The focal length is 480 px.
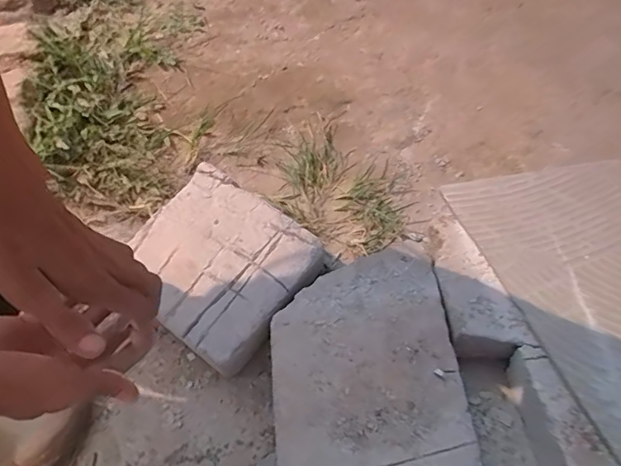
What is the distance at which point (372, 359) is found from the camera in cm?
52.0

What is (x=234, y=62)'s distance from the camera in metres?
0.849

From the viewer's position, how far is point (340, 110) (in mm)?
753

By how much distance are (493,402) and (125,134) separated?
0.634 m

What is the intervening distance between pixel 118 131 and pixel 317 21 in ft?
1.377

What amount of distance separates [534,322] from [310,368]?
241 millimetres

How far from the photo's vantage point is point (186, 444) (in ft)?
1.826

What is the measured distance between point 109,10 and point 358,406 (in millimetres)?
817

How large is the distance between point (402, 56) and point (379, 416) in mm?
631

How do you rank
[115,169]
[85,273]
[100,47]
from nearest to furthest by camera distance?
[85,273], [115,169], [100,47]

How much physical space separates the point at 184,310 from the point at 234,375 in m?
0.101

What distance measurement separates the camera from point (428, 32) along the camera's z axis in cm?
87.7

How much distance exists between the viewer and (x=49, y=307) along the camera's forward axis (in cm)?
33.4

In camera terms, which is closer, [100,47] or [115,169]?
[115,169]

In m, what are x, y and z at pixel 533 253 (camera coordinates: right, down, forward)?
(0.252, 0.023, 0.549)

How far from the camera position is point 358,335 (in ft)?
1.760

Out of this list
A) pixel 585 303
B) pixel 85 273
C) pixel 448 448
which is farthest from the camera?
pixel 585 303

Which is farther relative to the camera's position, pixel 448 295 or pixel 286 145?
pixel 286 145

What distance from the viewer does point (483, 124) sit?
2.588 feet

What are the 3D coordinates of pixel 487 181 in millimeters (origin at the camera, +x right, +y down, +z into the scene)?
(223, -65, 609)

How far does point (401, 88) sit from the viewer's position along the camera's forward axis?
81.5 centimetres

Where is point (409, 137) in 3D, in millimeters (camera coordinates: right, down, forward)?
(146, -141, 718)
